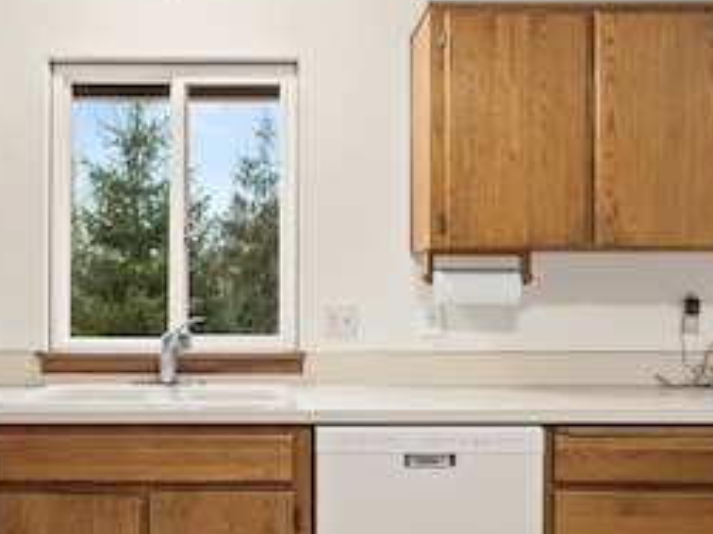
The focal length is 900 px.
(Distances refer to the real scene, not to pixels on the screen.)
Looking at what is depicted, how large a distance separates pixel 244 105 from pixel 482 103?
87 centimetres

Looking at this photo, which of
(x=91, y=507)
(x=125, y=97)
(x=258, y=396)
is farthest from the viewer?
(x=125, y=97)

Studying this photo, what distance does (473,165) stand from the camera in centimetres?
279

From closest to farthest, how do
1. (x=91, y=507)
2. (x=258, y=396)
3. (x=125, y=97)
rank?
1. (x=91, y=507)
2. (x=258, y=396)
3. (x=125, y=97)

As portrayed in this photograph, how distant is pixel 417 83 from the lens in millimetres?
3046

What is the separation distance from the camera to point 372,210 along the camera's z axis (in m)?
3.13

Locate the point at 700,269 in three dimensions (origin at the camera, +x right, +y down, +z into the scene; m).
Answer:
(1.15, 0.02, 3.20)

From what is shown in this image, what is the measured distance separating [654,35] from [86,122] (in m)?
1.87

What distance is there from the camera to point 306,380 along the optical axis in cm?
305

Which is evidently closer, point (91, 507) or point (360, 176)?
point (91, 507)

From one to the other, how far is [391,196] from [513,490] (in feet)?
3.75

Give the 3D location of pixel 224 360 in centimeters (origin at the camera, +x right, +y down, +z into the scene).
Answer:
(-45, 32, 301)

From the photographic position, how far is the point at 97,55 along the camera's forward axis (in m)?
3.06

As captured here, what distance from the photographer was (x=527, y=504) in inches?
95.6

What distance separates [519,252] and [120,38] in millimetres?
1528

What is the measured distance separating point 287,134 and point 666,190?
123 centimetres

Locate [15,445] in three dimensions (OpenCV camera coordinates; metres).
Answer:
(-0.91, 0.47, 2.28)

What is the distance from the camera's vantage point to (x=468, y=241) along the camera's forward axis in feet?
9.15

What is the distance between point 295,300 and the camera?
3.11 meters

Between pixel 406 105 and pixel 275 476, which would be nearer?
pixel 275 476

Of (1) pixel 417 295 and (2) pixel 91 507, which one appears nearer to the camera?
(2) pixel 91 507

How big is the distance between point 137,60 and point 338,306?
3.60ft

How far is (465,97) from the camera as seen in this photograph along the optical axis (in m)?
2.79
